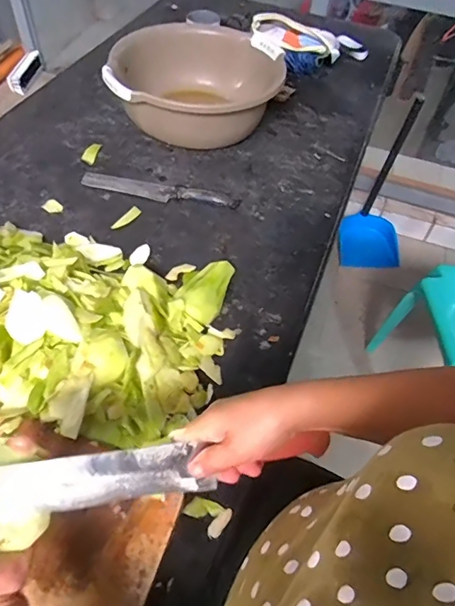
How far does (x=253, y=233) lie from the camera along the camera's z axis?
2.654ft

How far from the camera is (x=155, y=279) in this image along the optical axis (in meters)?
0.69

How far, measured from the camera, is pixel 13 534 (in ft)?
1.20

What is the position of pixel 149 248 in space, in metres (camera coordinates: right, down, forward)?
(-0.130, -0.092, 0.763)

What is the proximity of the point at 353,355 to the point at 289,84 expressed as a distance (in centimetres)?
87.6

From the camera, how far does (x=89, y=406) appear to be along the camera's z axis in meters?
0.55

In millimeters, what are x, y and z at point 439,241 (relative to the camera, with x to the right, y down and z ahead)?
(893, -262, 1929)

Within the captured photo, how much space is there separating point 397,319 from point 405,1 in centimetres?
96.1

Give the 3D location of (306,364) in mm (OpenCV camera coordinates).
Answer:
(258, 201, 1486)

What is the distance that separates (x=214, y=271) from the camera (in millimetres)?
708

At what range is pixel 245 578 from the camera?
355 mm

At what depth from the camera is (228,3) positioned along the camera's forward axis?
142.9 cm

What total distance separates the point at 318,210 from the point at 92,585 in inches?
26.96

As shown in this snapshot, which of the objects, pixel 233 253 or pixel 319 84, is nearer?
pixel 233 253

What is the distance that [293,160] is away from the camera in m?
0.96

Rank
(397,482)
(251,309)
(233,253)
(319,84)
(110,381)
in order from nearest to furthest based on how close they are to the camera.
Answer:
1. (397,482)
2. (110,381)
3. (251,309)
4. (233,253)
5. (319,84)

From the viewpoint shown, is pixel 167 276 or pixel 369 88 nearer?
pixel 167 276

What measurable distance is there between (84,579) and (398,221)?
180.2 centimetres

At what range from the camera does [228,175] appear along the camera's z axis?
88.9 centimetres

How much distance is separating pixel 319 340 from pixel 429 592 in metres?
1.32

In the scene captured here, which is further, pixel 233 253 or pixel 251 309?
pixel 233 253

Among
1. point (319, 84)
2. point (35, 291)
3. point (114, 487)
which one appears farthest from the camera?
point (319, 84)

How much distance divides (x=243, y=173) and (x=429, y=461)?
741 millimetres
